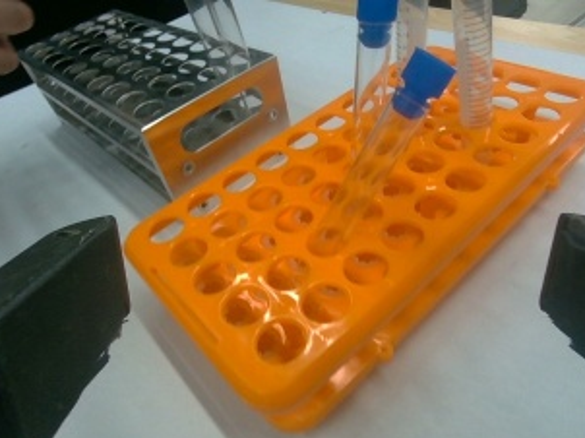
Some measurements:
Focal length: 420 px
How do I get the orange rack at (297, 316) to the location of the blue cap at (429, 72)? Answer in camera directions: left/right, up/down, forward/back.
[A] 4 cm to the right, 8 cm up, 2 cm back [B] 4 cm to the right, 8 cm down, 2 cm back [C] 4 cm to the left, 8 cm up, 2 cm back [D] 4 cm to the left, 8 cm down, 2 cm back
[A] 4 cm to the right, 8 cm up, 2 cm back
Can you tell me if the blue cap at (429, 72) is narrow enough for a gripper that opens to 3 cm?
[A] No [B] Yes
[B] Yes
